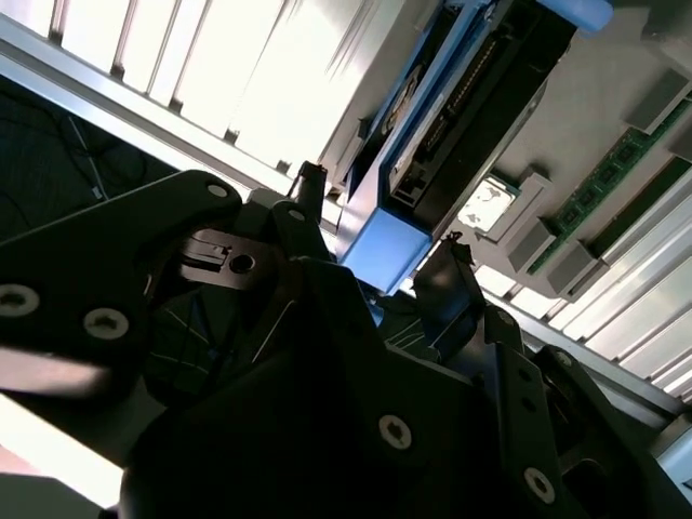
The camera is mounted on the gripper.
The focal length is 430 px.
Taking depth into account, the surface at (412, 173) and the surface at (653, 247) are 0.266 meters apart.
Along the camera's viewing axis, the surface at (664, 29) is 0.119 meters out.
The surface at (478, 174) has a depth from the camera of 0.130 meters.
The actual distance between the surface at (169, 325) and the surface at (209, 400) is close to 1.489 meters.
The camera sees the surface at (169, 325) at a depth of 1.427 meters.
Checking the surface at (209, 400) against the surface at (653, 247), the one with less depth is the surface at (209, 400).
